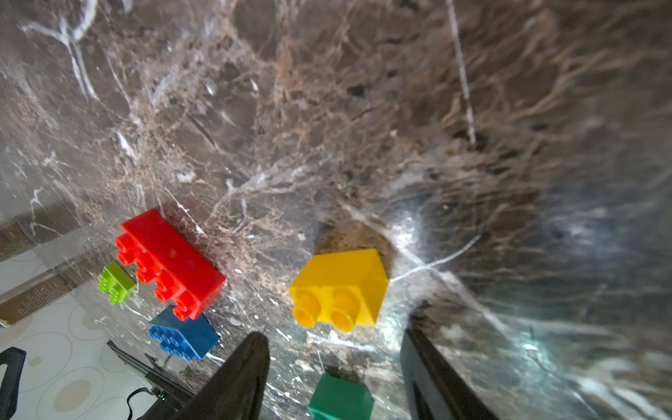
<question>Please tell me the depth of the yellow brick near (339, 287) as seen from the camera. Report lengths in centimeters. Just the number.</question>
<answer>8.0</answer>
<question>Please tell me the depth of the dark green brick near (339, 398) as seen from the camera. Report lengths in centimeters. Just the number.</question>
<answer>13.4</answer>
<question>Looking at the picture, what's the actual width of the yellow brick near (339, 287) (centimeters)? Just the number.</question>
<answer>3.7</answer>
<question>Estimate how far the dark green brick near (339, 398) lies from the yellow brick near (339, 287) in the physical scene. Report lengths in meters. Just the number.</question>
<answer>0.093</answer>
